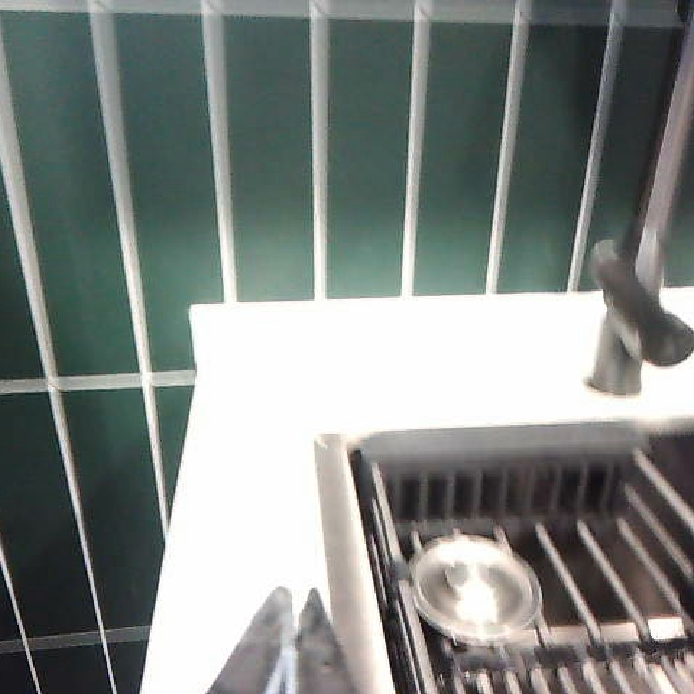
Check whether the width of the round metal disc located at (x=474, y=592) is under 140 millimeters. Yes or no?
Yes.
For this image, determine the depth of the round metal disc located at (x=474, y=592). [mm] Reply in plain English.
The round metal disc located at (x=474, y=592) appears at a camera distance of 413 millimeters.
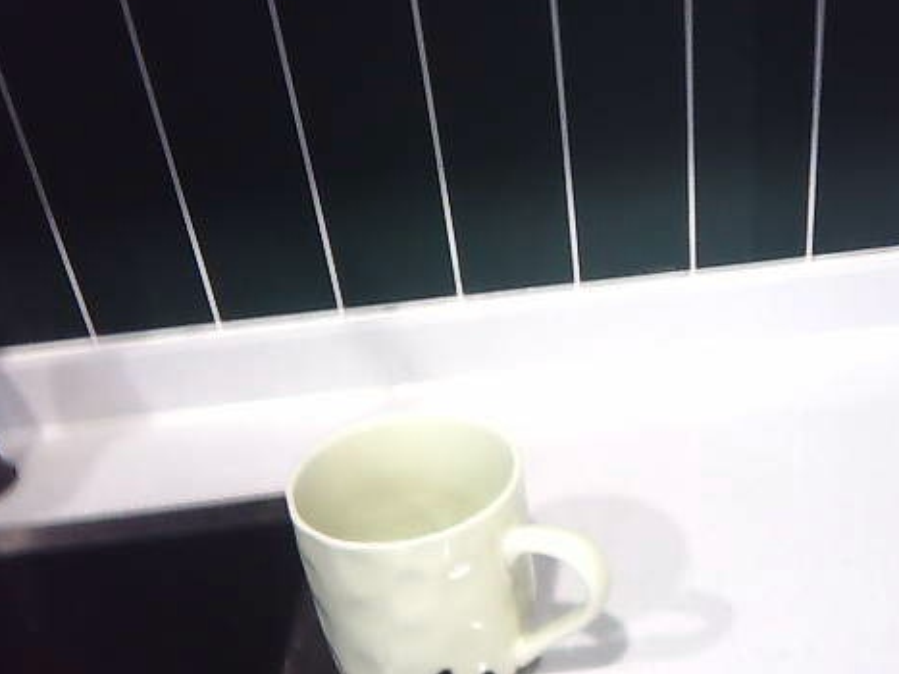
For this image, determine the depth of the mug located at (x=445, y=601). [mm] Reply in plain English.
The mug located at (x=445, y=601) appears at a camera distance of 313 millimeters.
